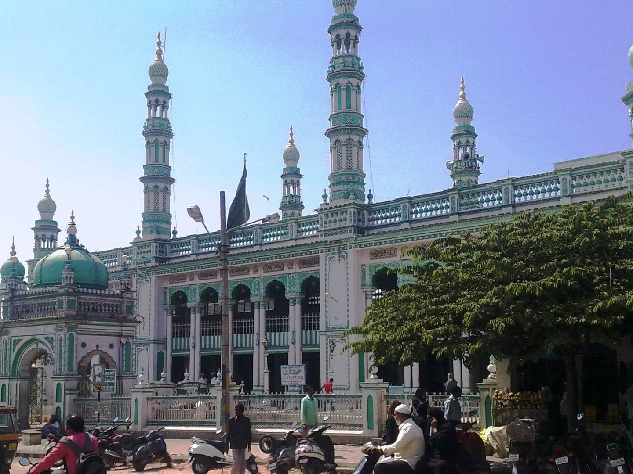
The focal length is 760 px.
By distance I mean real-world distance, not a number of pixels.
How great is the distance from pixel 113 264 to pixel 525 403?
2654 centimetres

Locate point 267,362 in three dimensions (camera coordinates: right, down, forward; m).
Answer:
(-2.04, 5.27, 32.03)

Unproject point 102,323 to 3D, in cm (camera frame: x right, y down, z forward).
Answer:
(-670, 271, 2384)

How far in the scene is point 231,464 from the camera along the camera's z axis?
13632 mm

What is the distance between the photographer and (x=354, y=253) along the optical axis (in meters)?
26.7

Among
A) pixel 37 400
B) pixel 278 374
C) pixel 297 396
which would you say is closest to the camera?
pixel 297 396

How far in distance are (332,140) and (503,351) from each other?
16932 millimetres

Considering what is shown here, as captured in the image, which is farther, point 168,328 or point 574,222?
point 168,328

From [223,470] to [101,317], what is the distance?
35.5 ft

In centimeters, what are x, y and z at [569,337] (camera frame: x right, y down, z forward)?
(401, 160, 1210)

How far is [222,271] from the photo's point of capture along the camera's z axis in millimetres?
15453

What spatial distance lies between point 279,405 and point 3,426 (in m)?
8.04

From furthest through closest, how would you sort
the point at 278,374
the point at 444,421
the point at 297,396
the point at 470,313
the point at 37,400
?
1. the point at 278,374
2. the point at 37,400
3. the point at 297,396
4. the point at 470,313
5. the point at 444,421

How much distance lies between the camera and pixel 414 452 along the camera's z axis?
27.8ft

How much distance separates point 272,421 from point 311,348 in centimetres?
943

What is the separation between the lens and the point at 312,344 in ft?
96.0

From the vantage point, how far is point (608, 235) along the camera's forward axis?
12.7 meters

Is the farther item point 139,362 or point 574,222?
point 139,362

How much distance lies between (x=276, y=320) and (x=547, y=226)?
18.8 metres

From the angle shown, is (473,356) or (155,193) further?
(155,193)

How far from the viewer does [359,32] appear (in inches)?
1167

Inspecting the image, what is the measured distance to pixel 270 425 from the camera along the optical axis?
19.6 metres

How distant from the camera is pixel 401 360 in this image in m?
13.2
